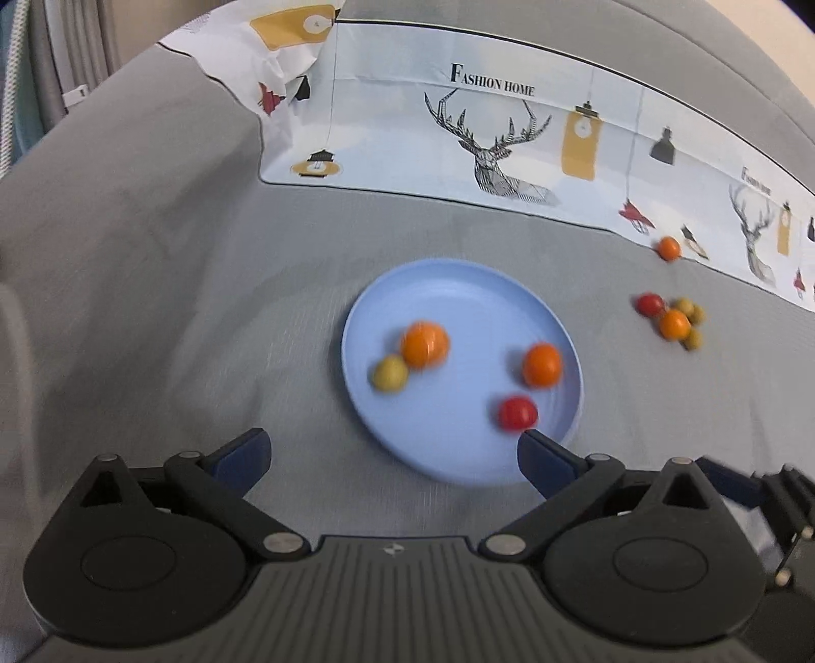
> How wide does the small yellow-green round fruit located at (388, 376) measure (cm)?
2.4
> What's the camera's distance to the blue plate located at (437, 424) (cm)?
27.1
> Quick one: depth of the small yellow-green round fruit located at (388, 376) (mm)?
268
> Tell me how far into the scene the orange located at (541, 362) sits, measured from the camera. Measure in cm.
28.4
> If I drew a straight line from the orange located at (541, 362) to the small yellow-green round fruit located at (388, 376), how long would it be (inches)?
4.8
